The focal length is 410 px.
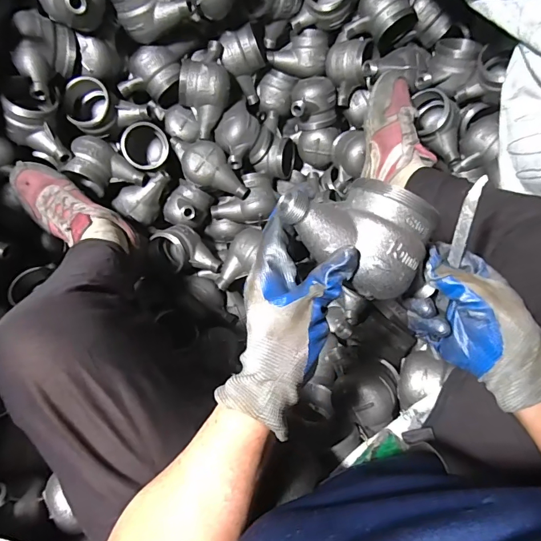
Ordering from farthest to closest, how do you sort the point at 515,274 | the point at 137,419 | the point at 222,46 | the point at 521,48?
the point at 222,46 > the point at 521,48 > the point at 515,274 > the point at 137,419

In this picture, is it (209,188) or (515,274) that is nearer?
(515,274)

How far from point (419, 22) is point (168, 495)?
0.806 meters

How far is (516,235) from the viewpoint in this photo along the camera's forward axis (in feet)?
1.390

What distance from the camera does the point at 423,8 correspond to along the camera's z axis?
70.1 cm

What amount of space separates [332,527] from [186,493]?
0.107 metres

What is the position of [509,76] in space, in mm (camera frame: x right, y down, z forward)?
(309, -251, 529)

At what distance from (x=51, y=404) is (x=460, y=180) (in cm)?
62.1

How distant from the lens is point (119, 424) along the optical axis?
0.982 feet

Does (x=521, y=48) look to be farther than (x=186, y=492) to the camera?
Yes

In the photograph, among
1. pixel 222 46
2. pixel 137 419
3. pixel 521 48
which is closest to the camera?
pixel 137 419

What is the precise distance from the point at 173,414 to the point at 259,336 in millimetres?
104

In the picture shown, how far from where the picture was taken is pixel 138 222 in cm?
73.2

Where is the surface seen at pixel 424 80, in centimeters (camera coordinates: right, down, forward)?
(25.7, -31.8, 68.1)

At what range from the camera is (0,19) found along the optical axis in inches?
22.04

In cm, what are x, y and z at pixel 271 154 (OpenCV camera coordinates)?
(0.1, -21.7, 76.4)

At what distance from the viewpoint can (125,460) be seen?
0.987 ft

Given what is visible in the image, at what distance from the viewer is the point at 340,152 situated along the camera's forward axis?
0.747 m

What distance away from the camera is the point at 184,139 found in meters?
0.743

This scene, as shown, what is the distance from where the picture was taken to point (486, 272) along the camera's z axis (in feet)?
1.177

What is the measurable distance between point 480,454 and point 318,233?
26.1cm

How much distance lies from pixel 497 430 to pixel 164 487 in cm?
29.6
